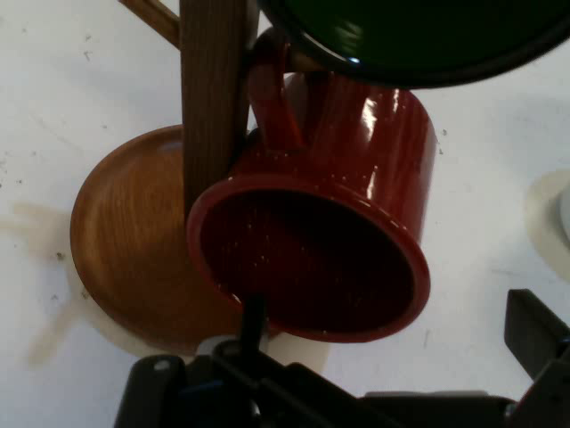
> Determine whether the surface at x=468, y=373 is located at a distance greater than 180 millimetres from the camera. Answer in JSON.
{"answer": true}
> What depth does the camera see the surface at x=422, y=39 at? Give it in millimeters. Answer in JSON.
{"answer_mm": 129}
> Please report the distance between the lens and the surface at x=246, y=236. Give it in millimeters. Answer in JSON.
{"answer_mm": 258}
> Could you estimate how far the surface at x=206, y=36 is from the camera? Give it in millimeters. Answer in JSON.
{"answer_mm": 179}
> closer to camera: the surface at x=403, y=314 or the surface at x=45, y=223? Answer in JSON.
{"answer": "surface at x=403, y=314"}
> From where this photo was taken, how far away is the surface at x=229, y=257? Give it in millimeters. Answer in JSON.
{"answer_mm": 248}
